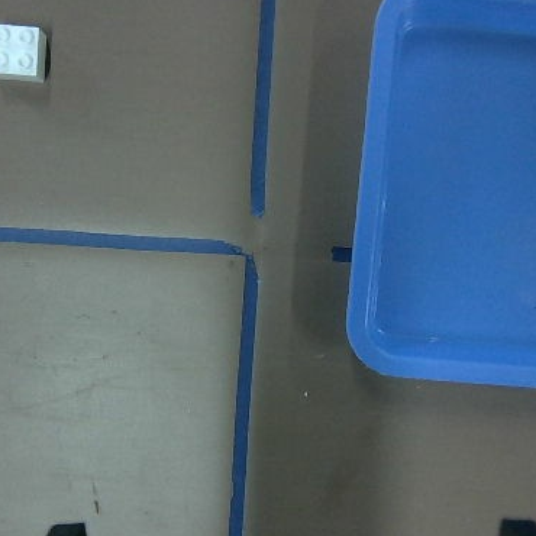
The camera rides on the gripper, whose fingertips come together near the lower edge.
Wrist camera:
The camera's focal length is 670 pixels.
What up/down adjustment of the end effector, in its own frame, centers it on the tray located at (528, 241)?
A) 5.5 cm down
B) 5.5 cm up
B
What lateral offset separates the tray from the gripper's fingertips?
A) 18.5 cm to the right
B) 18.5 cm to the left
A
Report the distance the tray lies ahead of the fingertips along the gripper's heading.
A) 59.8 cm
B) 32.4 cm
B
